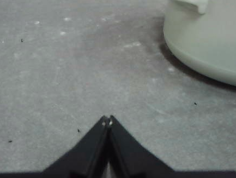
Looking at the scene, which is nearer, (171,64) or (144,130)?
(144,130)

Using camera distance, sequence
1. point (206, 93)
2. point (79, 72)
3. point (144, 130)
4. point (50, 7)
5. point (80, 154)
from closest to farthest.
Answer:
point (80, 154)
point (144, 130)
point (206, 93)
point (79, 72)
point (50, 7)

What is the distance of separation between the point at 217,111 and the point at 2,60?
0.324 meters

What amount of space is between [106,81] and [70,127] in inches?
3.74

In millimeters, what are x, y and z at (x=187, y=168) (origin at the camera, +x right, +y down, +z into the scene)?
(65, 74, 242)

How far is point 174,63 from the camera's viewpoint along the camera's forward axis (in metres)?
0.385

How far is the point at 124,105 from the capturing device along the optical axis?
1.015 feet

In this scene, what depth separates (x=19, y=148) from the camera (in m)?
0.257

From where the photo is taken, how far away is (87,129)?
0.912ft

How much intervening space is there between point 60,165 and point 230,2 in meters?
0.255

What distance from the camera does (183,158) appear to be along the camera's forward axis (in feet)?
0.818

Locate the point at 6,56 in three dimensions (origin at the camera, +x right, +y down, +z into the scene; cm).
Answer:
(-18.5, -5.4, 40.3)

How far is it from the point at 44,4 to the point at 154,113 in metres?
0.454

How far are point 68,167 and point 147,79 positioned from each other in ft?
0.914

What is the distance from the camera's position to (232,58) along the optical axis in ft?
0.958

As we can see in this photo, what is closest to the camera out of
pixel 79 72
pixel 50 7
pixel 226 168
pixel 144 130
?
pixel 226 168

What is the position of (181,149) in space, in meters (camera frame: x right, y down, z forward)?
(0.064, 0.061, 0.258)

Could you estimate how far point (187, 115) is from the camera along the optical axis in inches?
11.65

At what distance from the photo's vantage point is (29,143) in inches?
10.31

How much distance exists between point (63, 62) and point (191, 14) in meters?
0.202

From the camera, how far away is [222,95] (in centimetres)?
32.4

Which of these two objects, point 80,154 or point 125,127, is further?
point 125,127

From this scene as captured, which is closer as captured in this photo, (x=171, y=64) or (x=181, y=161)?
(x=181, y=161)
